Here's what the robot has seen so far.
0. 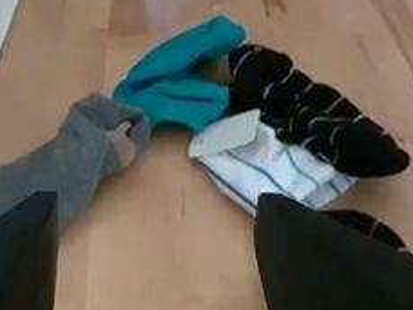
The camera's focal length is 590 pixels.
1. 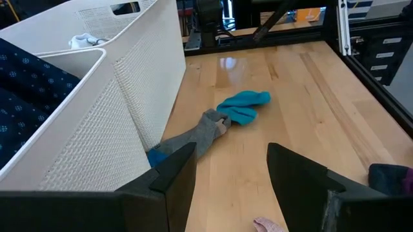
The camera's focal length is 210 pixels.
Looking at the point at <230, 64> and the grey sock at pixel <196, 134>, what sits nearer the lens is the grey sock at pixel <196, 134>.
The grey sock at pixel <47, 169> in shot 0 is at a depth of 16 inches.
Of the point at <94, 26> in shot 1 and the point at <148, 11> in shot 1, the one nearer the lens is the point at <148, 11> in shot 1.
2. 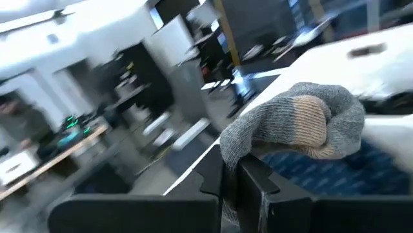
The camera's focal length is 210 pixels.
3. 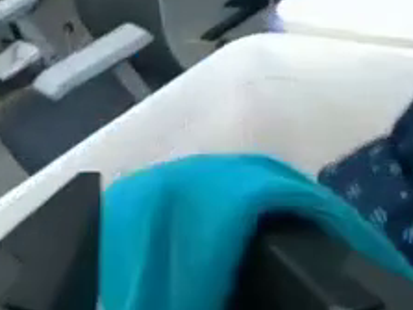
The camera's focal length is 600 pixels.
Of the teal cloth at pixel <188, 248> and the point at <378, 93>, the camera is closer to the teal cloth at pixel <188, 248>.
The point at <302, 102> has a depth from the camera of 15 inches.
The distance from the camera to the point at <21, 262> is 3 inches.
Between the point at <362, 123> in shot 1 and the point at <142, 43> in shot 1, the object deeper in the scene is the point at <362, 123> in shot 1.
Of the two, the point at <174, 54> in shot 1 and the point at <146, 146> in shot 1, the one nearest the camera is the point at <146, 146> in shot 1.
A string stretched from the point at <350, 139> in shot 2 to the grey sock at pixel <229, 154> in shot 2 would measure 3 inches.
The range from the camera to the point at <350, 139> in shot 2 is 5 inches.
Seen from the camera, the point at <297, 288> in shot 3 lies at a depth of 3 inches.
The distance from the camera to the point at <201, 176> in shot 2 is 3 inches.
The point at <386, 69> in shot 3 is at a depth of 14 inches.
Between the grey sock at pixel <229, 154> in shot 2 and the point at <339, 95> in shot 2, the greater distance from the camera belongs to the point at <339, 95> in shot 2.
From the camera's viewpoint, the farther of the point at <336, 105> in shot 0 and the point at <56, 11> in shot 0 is the point at <56, 11> in shot 0.
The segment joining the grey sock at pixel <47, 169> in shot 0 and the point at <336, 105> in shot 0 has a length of 8 inches.
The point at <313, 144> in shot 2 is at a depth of 4 inches.
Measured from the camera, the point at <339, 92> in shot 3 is 15 inches away.
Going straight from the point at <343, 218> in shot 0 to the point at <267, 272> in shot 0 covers 11 inches.
